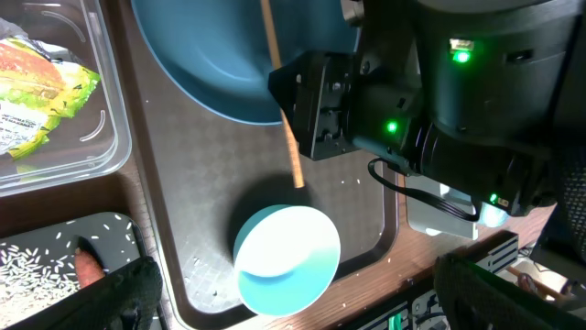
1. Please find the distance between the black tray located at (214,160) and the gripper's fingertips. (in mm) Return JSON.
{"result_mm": 222}
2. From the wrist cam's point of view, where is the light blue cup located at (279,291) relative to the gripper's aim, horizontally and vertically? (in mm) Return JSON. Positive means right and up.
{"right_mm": -17, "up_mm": -202}
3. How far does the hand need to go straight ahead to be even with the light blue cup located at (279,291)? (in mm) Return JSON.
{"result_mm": 166}
